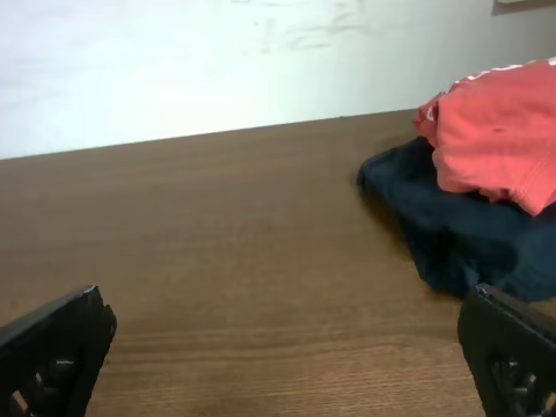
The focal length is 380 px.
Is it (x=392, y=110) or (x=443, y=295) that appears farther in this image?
(x=392, y=110)

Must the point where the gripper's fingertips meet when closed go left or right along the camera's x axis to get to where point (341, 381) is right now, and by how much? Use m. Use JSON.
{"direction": "right", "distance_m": 0.042}

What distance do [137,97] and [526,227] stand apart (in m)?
0.539

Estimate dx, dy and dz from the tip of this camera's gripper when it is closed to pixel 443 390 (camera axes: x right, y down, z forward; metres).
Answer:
(0.105, 0.083, 0.144)

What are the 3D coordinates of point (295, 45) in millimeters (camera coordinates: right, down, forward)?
(26, -236, 543)

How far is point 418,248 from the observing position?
1.086 feet

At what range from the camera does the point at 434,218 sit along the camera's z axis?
0.304 metres

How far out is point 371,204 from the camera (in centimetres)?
41.0

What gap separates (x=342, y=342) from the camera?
0.907 feet

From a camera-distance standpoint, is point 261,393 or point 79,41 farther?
point 79,41

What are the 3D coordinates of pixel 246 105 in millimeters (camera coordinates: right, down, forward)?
(-50, -162, 593)

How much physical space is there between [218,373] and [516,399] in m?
0.225

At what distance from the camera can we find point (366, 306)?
0.300m

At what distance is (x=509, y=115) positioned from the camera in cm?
29.6

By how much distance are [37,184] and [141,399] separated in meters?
0.412

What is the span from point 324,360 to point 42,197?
44.6cm

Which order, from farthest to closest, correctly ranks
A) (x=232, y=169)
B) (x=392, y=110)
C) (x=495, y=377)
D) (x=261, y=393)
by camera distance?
(x=392, y=110), (x=232, y=169), (x=261, y=393), (x=495, y=377)

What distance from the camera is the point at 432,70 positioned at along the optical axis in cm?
56.8

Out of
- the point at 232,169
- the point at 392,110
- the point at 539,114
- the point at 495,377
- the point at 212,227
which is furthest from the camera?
the point at 392,110

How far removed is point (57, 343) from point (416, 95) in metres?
0.615

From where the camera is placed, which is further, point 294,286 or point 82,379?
point 294,286

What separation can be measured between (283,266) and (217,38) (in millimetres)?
362

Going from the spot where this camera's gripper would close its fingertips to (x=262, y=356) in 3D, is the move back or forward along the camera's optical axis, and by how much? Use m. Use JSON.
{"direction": "forward", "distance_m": 0.180}

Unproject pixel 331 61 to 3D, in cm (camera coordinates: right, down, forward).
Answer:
(8.1, -21.8, 55.7)

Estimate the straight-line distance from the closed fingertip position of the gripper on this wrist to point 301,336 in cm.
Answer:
20.0

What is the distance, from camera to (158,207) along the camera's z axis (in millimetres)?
453

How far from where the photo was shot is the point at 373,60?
0.558m
